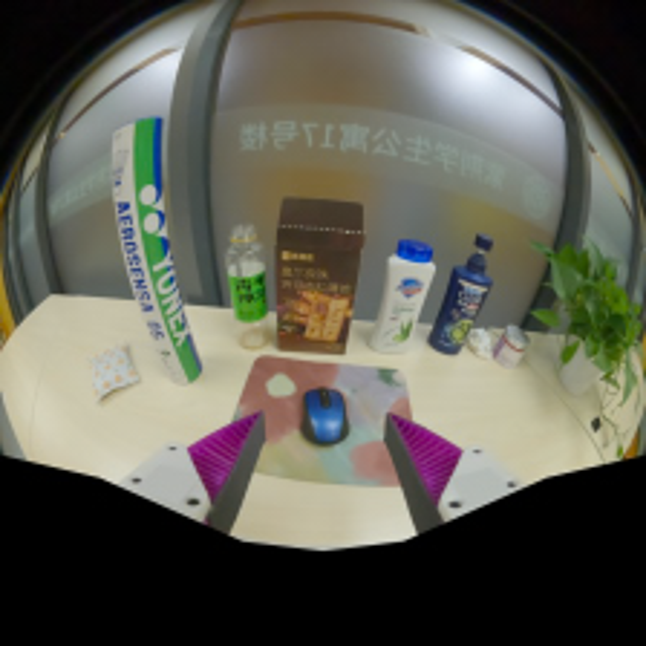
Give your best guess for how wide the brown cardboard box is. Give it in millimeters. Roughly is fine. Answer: 111 mm
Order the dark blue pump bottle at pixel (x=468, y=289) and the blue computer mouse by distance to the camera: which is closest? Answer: the blue computer mouse
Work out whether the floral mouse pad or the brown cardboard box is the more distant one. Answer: the floral mouse pad
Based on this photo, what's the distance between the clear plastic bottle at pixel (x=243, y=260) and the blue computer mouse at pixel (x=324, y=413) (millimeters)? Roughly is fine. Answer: 241 mm
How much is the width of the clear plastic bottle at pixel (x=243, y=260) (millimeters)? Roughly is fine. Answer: 55 mm
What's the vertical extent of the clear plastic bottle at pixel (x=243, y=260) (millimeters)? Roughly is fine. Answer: 208 mm
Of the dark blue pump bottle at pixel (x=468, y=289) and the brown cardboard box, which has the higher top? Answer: the brown cardboard box
